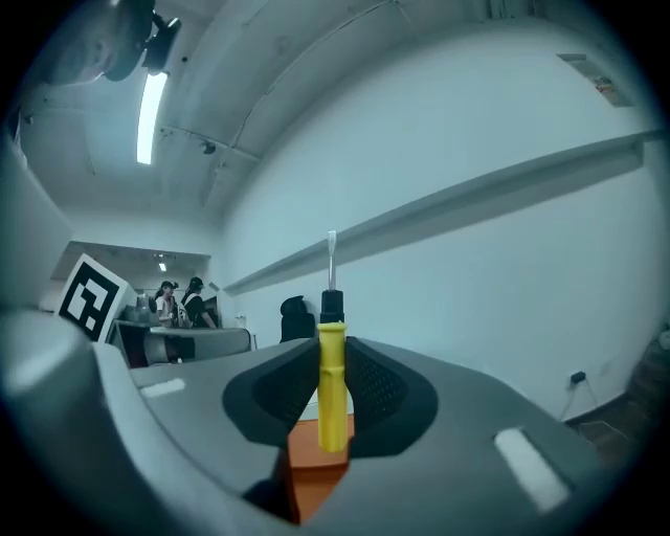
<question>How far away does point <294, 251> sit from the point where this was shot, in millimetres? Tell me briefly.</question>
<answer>Estimated at 1201mm.</answer>
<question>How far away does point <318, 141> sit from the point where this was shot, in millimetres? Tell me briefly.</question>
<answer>Estimated at 1141mm.</answer>
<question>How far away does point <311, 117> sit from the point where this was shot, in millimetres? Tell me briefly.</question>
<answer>Estimated at 1256mm.</answer>
